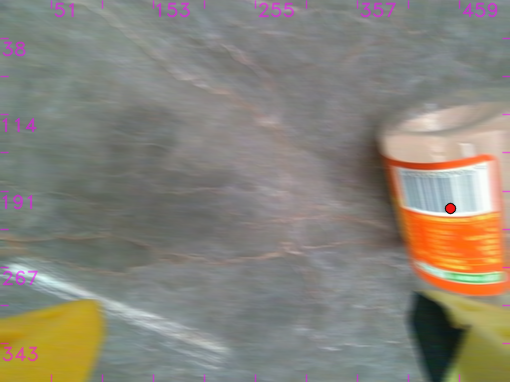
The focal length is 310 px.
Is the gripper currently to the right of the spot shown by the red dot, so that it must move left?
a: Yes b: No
b: No
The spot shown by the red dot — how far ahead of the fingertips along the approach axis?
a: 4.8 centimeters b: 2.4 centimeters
a: 4.8 centimeters
